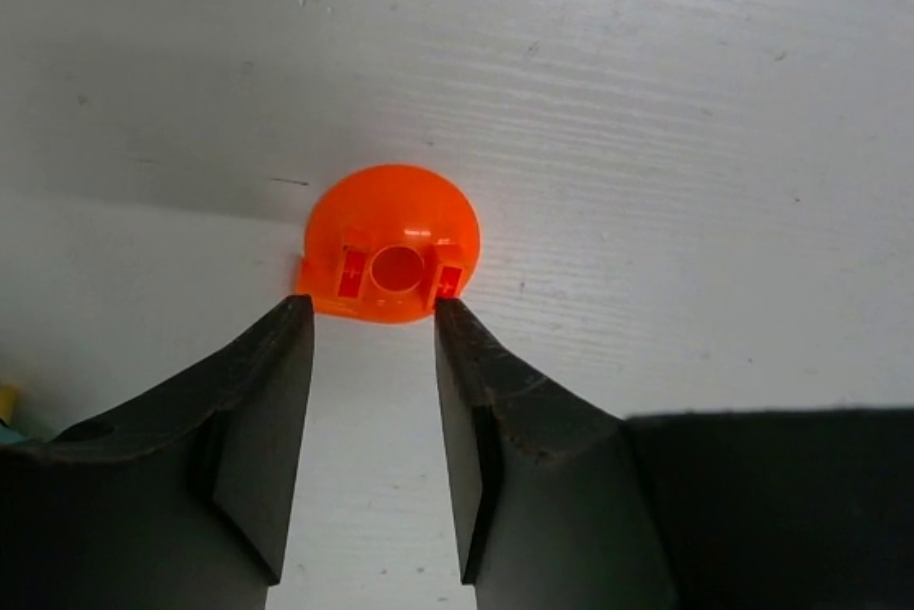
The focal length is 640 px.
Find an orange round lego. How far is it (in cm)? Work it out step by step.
Pixel: (392, 235)
Endpoints: (306, 229), (477, 257)
Size in the image = √((477 − 306)² + (257 − 229)²) = 173 px
Physical size ≈ 4.5 cm
Depth = focal length × physical size ÷ size in the image = 640 × 4.5 ÷ 173 = 16.6 cm
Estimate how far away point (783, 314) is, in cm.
19.6
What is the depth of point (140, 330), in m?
0.180
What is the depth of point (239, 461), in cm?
8.5
